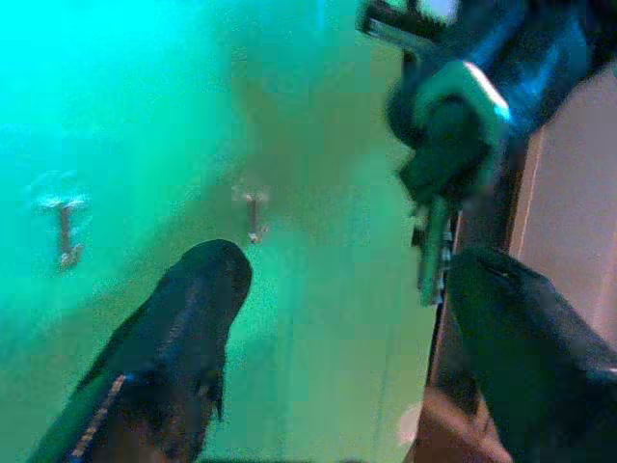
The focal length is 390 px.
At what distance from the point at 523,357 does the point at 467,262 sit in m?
0.028

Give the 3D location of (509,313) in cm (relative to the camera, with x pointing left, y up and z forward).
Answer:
(-3.7, -1.6, 7.4)

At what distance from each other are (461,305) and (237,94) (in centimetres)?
16.6

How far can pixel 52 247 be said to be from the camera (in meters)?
0.160

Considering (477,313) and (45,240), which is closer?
(477,313)

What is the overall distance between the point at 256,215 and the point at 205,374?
0.541 ft

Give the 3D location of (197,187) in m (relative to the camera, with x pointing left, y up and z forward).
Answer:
(0.060, 0.023, 0.204)

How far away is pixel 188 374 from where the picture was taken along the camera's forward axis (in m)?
0.067

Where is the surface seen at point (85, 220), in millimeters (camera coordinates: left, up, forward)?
(97, 5, 167)

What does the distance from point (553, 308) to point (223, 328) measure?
64 mm

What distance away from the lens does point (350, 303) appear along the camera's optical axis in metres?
0.315

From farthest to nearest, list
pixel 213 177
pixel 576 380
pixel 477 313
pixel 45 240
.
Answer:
pixel 213 177 > pixel 45 240 > pixel 477 313 > pixel 576 380

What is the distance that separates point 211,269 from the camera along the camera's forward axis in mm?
84

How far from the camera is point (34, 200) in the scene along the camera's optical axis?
152 mm

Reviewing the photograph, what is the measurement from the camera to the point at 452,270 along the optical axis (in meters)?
0.099

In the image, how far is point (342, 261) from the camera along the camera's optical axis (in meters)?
0.298

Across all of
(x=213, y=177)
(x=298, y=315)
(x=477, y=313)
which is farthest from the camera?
(x=298, y=315)

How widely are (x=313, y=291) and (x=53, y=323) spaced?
0.161m

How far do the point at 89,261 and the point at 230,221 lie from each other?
0.245ft

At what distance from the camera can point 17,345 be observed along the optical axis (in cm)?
15.9

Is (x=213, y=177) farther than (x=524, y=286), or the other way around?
(x=213, y=177)

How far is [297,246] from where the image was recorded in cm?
26.1

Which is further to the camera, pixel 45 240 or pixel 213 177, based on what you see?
pixel 213 177
